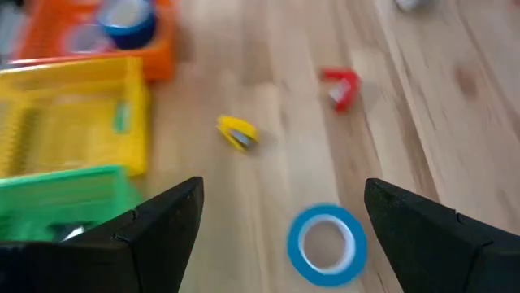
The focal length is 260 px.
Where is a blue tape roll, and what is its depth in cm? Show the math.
Location: (331, 277)
Opposite edges: (298, 271), (356, 220)
Size in the image = √((356 - 298)² + (271 - 220)²) = 77 px
Actual size ≈ 6.1 cm
Distance = focal length · actual size / size in the image = 260 · 6.1 / 77 = 20.6 cm
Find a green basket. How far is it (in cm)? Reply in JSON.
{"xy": [84, 195], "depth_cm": 24.0}
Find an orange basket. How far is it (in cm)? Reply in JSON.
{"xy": [57, 15], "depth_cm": 30.7}
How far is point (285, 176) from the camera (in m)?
0.253
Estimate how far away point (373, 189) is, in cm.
10.0
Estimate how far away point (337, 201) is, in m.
0.241
